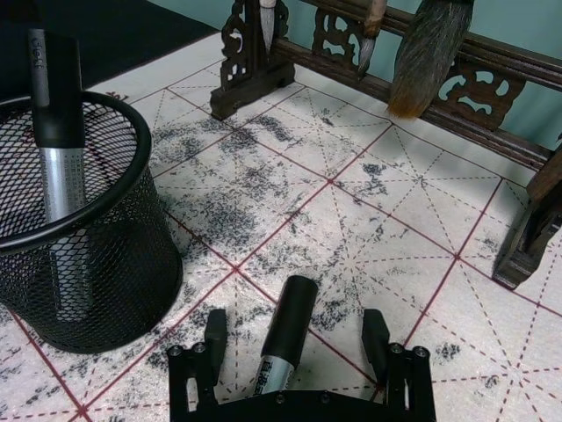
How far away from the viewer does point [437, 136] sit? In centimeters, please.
About 30.1 centimeters.
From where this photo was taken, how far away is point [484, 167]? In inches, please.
Maybe 10.9 inches.
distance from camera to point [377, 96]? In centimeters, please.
The depth is 24.5 centimeters.
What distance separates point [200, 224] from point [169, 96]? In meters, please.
Close to 0.161 meters.
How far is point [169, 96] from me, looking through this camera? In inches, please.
Approximately 12.8 inches.
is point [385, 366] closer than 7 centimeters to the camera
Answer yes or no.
no
